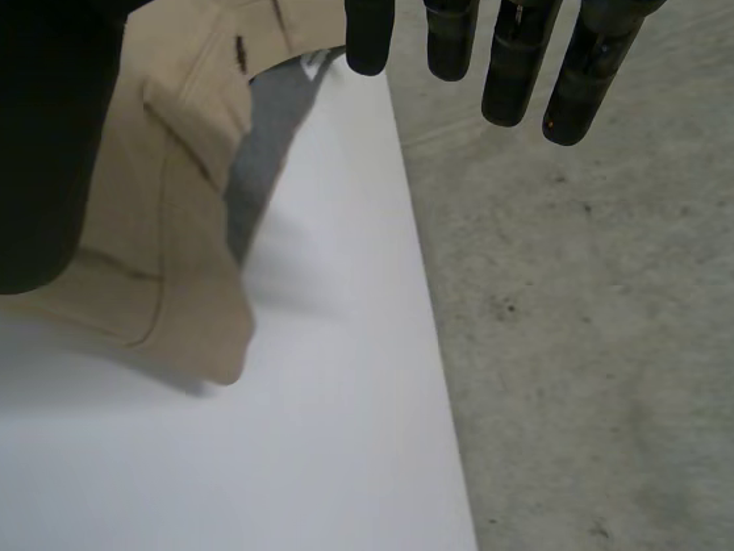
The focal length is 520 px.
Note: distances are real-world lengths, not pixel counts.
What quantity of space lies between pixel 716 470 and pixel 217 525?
15.96 inches

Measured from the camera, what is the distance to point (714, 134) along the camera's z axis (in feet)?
1.51

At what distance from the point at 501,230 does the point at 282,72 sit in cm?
28.9

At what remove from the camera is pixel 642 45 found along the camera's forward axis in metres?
0.50

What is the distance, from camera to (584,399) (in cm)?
46.8

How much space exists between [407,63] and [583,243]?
11.57 inches

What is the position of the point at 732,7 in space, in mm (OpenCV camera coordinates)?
(331, -244, 471)

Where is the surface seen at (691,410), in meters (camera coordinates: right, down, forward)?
(0.265, 0.111, 0.433)

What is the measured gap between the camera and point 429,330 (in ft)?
1.69

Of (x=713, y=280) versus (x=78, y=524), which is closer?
(x=78, y=524)

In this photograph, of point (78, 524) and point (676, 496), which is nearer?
point (78, 524)

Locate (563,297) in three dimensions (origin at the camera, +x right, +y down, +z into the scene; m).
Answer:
(0.183, 0.021, 0.490)

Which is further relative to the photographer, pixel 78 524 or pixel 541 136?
pixel 541 136

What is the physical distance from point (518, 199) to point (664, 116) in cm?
14.8

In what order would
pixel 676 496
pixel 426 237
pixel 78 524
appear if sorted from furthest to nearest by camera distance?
1. pixel 426 237
2. pixel 676 496
3. pixel 78 524

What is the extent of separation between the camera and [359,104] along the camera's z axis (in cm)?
50.6

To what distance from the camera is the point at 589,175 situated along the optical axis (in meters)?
0.50

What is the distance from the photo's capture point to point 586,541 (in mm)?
449

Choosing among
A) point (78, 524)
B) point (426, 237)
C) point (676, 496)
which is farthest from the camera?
point (426, 237)

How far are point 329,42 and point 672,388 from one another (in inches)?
15.38

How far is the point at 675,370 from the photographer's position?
44.2cm

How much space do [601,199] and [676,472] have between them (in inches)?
9.50

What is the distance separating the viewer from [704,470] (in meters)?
0.42
